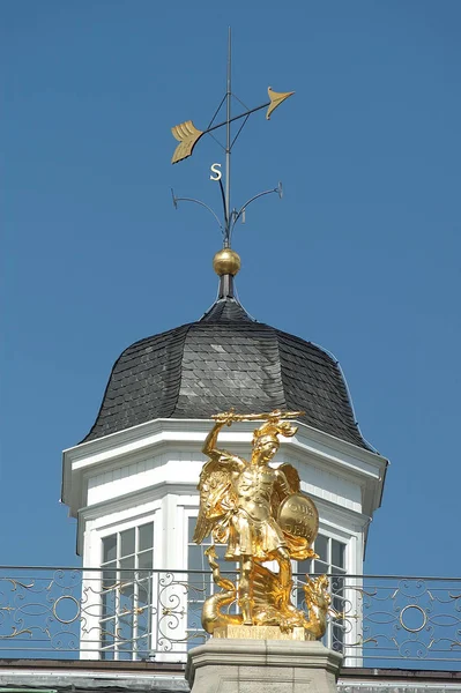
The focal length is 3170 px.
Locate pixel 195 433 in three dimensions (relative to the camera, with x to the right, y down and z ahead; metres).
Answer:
(-0.44, 1.11, 40.28)

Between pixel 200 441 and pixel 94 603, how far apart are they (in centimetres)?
284

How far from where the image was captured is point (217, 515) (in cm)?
3384

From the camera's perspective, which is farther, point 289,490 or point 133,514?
point 133,514

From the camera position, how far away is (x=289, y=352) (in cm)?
4172

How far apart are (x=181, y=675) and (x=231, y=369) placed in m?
7.11

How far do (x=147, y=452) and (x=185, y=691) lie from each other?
20.6 feet

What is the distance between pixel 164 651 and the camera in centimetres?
3534

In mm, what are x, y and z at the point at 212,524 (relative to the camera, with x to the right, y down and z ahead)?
(-197, 1907, 33875)

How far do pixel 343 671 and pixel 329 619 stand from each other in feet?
8.99

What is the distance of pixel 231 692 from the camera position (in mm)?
32375

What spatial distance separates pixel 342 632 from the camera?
3884 cm

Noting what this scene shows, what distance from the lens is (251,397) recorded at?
41000mm

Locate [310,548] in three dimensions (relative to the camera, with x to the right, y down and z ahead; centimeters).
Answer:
(85, 216, 3391)

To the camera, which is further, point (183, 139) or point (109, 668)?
point (183, 139)

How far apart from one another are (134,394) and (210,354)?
1.14 meters

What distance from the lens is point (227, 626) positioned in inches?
1297

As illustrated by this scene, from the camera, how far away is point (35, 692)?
1364 inches

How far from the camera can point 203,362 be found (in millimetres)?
41500

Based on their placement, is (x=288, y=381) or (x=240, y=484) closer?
(x=240, y=484)

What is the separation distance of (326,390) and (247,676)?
984 cm
